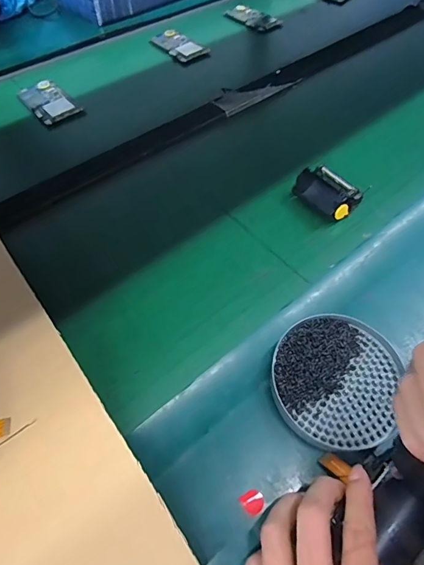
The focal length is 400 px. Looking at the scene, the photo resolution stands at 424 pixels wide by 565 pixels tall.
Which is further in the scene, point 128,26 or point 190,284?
point 128,26

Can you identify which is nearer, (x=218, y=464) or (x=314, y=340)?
(x=218, y=464)

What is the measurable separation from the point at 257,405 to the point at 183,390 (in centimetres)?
6.7

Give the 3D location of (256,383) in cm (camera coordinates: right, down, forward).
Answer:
(4.0, 8.9, 36.3)

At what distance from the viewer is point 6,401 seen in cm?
31.1

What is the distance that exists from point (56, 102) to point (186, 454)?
0.560 m

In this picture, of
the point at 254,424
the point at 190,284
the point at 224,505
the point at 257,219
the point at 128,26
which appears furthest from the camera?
the point at 128,26

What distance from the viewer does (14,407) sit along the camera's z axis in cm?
30.9

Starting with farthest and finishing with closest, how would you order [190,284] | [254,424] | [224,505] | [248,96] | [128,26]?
[128,26] → [248,96] → [190,284] → [254,424] → [224,505]

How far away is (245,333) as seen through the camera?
0.389m

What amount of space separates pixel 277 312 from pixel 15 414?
240 millimetres

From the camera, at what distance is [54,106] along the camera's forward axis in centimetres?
61.3

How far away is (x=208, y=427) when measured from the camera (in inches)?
13.46

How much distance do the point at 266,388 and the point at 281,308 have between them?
3.25 inches

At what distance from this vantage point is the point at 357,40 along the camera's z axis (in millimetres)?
772

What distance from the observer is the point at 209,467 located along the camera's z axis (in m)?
0.327

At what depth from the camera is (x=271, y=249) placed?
45.3 centimetres

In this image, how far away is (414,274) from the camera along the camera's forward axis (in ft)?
1.377

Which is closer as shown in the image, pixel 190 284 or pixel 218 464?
pixel 218 464

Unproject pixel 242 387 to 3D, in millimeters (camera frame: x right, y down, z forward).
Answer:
(27, 92, 361)

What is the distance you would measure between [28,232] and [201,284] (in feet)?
0.685

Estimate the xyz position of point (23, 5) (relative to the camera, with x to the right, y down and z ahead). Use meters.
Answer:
(-0.398, -0.586, 0.798)

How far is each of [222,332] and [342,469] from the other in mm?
151
